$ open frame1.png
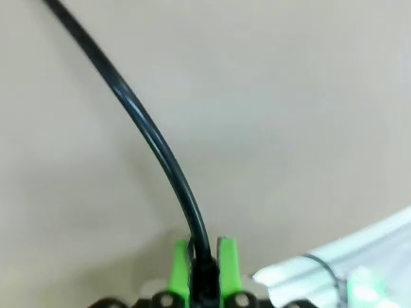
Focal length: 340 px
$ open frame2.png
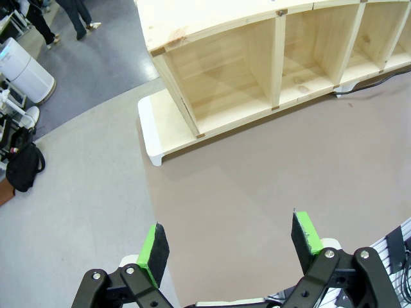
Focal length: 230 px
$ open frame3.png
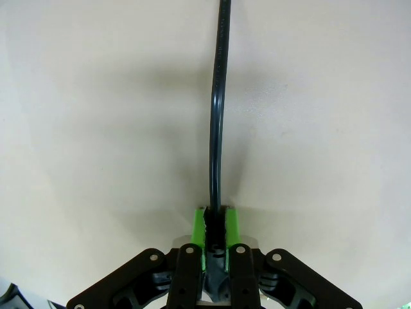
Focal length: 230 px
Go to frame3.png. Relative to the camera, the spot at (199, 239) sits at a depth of 11.4 cm.
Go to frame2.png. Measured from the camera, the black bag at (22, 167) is 169.0 cm away.
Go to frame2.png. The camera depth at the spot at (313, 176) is 51.7 cm.
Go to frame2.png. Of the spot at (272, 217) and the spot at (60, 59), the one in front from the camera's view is the spot at (272, 217).
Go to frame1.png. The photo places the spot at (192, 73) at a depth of 18.0 cm.
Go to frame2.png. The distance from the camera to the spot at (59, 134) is 187.0 cm.
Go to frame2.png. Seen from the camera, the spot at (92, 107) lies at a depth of 192.1 cm.
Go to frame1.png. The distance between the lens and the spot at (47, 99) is 16.2 cm.
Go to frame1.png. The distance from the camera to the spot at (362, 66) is 20.7 cm.
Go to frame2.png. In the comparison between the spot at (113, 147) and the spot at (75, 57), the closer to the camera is the spot at (113, 147).
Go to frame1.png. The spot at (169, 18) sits 17.6 cm from the camera.
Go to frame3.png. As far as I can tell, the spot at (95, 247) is 17.3 cm from the camera.
